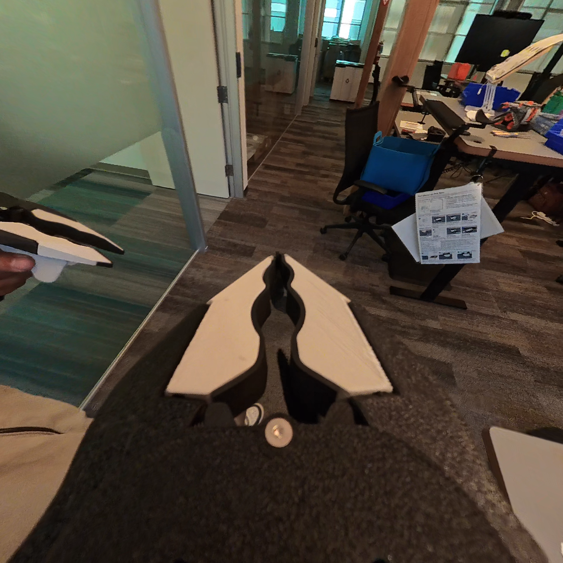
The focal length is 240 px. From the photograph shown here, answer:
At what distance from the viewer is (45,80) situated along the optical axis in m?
0.772

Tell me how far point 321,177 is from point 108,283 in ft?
9.004

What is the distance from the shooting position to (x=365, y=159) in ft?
6.269

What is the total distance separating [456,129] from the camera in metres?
1.188

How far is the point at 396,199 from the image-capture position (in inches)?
66.21

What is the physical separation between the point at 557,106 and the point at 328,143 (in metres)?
3.026

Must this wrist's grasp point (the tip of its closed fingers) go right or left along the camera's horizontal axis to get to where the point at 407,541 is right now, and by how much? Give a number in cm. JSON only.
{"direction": "right", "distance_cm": 2.1}

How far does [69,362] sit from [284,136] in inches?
173.18

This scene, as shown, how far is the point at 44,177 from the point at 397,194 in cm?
193.1

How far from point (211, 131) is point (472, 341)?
2.725 metres

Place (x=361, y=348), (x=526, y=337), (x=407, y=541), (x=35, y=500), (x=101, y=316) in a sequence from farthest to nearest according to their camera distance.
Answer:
(x=526, y=337) → (x=101, y=316) → (x=35, y=500) → (x=361, y=348) → (x=407, y=541)

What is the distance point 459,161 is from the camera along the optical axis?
3999mm

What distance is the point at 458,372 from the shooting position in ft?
4.824

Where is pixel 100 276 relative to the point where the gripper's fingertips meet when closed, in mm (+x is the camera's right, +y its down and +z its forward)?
(-1369, -24, 1635)

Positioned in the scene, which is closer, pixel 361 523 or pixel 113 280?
pixel 361 523

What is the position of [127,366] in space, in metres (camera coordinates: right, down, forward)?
(-0.881, 0.484, 1.351)

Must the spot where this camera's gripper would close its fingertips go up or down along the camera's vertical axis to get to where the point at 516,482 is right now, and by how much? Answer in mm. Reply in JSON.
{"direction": "down", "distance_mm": 509}

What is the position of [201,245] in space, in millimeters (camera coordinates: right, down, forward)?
(-669, -304, 1984)

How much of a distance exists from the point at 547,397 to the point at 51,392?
278.9cm

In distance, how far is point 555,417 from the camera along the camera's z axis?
1.327 metres

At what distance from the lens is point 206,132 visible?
7.218ft

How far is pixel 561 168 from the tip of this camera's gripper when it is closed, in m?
1.599

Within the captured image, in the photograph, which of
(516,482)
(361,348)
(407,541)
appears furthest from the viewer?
(516,482)

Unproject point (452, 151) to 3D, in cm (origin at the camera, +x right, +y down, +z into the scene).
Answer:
(139.2, -105.4, 191.9)

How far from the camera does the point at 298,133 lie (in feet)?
14.449

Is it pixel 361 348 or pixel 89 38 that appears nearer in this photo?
pixel 361 348

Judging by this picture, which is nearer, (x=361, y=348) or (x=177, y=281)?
(x=361, y=348)
